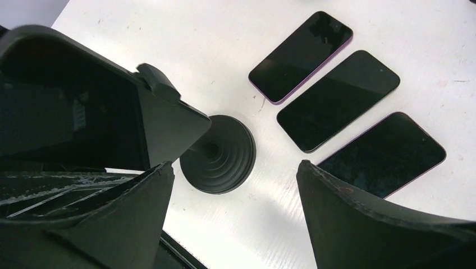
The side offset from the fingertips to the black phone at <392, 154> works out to 0.17 m to the right.
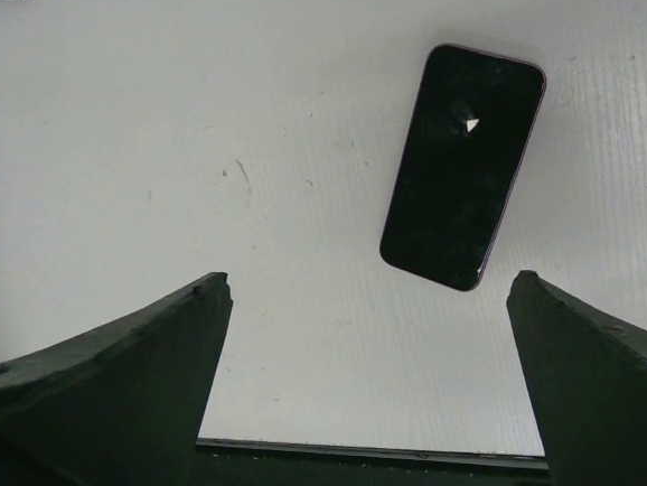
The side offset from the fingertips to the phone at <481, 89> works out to 0.06 m to the right.
